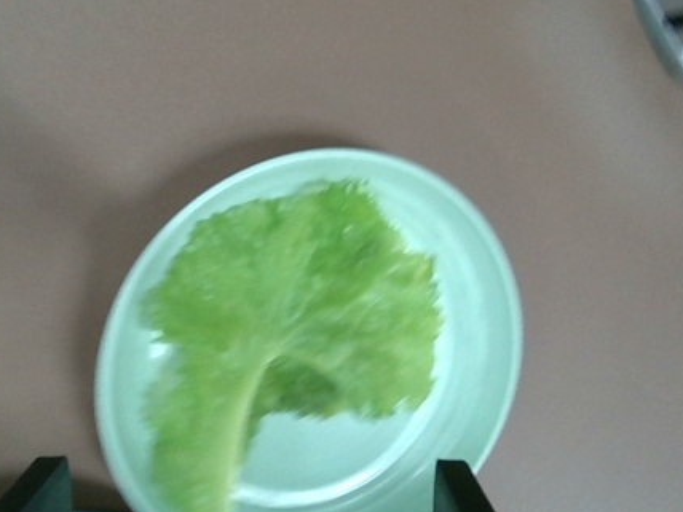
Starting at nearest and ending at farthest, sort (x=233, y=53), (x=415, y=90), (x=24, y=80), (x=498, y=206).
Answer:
1. (x=24, y=80)
2. (x=233, y=53)
3. (x=415, y=90)
4. (x=498, y=206)

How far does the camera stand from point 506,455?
355 mm

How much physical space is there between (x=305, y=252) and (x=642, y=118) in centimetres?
20.8

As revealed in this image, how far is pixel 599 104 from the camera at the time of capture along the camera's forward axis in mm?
338

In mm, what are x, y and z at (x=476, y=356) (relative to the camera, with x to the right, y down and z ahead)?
(67, 51, 316)

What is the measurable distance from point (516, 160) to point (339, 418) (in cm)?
15.9

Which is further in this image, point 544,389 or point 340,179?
point 544,389

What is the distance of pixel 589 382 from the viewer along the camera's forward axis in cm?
36.9

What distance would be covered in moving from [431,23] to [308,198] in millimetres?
105

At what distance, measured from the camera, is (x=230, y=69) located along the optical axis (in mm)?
263

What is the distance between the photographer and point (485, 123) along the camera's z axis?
0.314 meters

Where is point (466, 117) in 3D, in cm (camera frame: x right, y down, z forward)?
(6.1, -6.8, 31.0)

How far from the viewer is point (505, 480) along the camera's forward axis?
0.358 meters

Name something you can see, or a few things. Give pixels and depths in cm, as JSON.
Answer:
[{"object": "lettuce", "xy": [294, 334], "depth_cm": 27.2}, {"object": "mint plate", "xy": [477, 399], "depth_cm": 31.9}]

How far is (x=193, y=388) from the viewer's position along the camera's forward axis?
0.261 m

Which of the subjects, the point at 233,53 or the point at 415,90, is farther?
the point at 415,90

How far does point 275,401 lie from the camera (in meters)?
0.282

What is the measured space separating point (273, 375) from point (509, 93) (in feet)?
0.595
